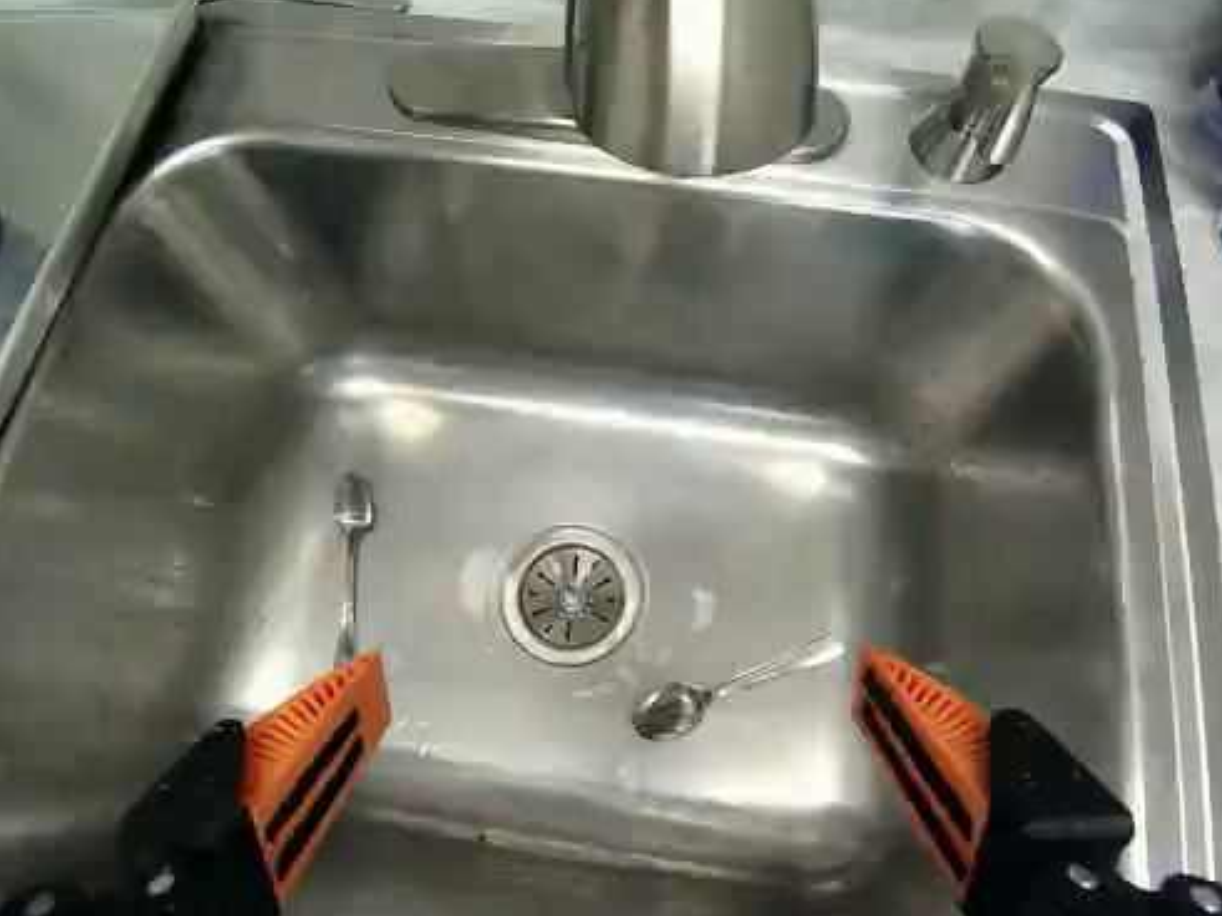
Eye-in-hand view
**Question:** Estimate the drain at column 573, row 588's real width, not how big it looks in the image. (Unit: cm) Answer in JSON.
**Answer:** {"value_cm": 11.2}

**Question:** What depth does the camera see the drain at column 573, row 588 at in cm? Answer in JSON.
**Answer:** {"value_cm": 48.4}

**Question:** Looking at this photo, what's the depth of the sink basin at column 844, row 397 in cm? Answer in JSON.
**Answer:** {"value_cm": 46.0}

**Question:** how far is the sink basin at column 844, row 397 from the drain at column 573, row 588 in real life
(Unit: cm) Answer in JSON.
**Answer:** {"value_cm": 26.1}

